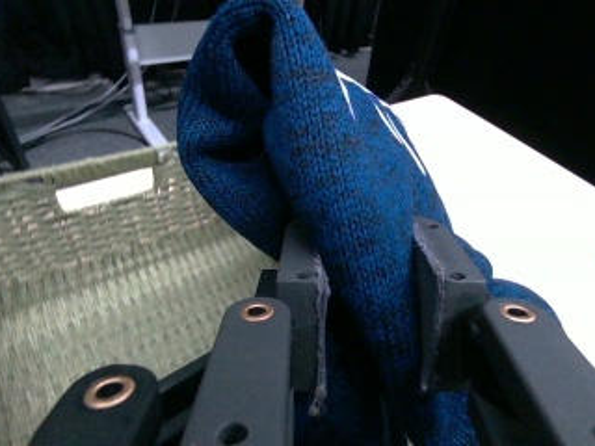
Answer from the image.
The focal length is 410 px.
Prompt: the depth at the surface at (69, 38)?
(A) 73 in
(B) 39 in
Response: (A)

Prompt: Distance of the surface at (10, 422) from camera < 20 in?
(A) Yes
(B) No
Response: (A)

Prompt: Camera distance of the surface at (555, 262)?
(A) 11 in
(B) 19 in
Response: (B)

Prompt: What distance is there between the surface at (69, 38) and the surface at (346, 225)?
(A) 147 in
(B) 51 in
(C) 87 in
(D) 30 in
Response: (C)

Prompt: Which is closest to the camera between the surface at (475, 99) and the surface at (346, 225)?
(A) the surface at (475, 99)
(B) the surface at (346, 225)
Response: (B)

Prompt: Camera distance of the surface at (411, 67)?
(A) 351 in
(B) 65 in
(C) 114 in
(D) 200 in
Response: (B)

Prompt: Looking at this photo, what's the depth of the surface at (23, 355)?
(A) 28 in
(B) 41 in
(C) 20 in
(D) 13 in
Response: (D)

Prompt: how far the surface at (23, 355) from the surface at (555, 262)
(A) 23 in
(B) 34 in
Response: (A)

